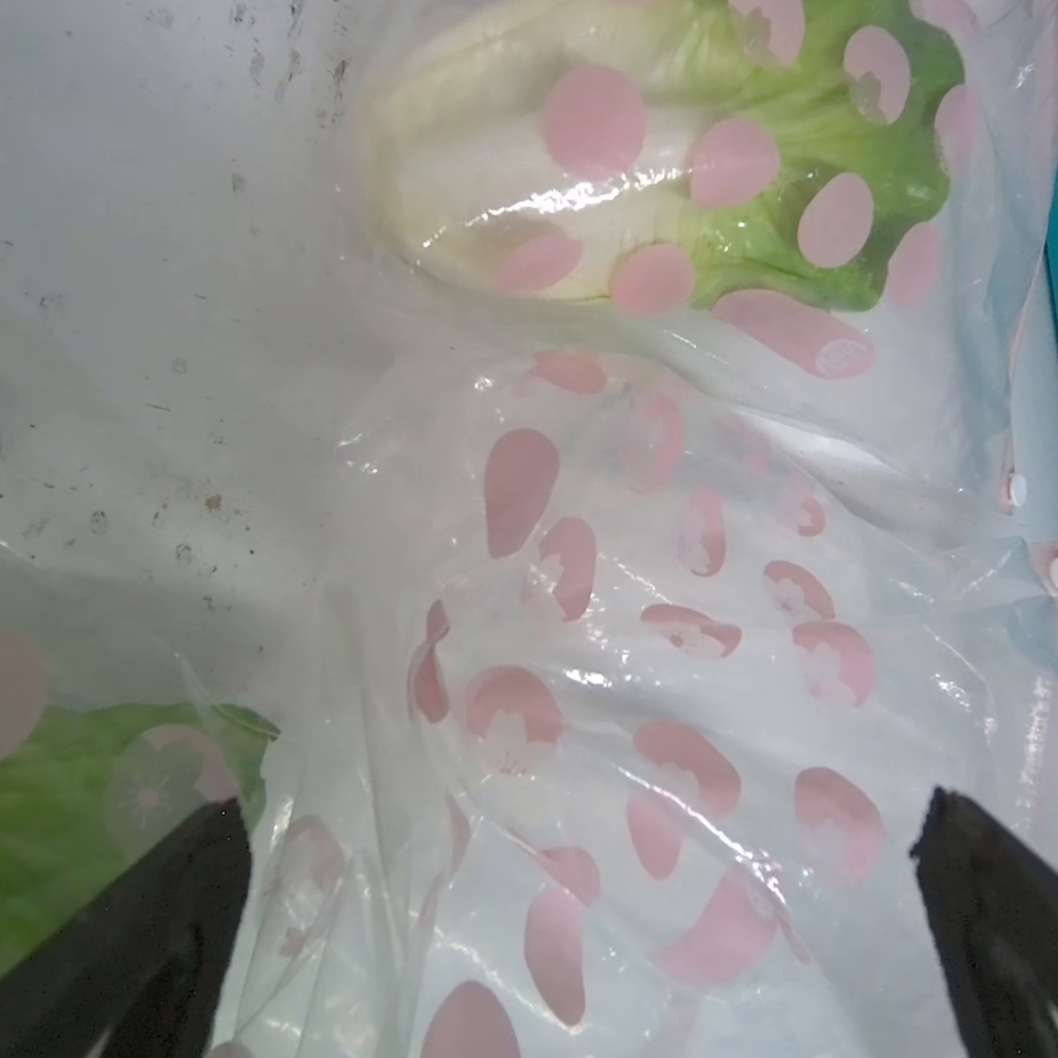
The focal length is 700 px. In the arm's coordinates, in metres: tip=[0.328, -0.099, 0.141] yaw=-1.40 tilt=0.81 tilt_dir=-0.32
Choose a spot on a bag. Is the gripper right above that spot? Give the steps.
Bag: at (706, 102)
Going straight down, the gripper lands at: (396, 714)
Offset right in the picture ≈ 0.052 m
Offset up in the picture ≈ 0.149 m
Picture right, in the arm's axes = (cos(yaw), sin(yaw)) = (cos(-1.40), sin(-1.40)) = (0.170, -0.985)
Picture up, in the arm's axes = (-sin(yaw), cos(yaw)) = (0.985, 0.170)
Move = offset right × picture right + offset up × picture up = 0.052 × (0.170, -0.985) + 0.149 × (0.985, 0.170) = (0.156, -0.026) m
New position = tip + move = (0.328, -0.099) + (0.156, -0.026) = (0.484, -0.125) m
Distance to move = √(0.156² + (-0.026)²) = 0.158 m
Lined up (within 0.02 m)? 0.158 ≥ 0.02, so no
